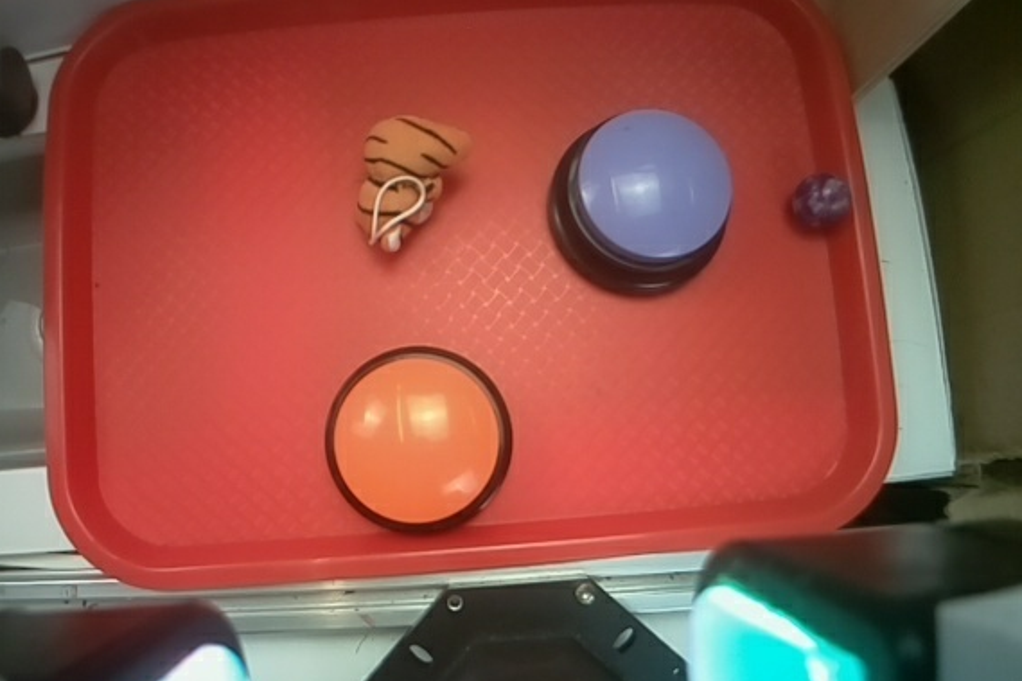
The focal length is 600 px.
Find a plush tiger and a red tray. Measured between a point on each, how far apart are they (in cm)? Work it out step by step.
Plush tiger: pixel (410, 176), depth ~ 25.3 cm
Red tray: pixel (184, 507), depth ~ 27.7 cm
Difference across the image ~ 18.3 cm
Depth difference = 27.7 - 25.3 = 2.4 cm
Distance = sqrt(difference across the image**2 + depth difference**2) = sqrt(18.3**2 + 2.4**2) = 18.5 cm
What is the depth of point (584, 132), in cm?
29.3
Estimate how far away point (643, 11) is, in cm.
29.8
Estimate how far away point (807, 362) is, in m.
0.29
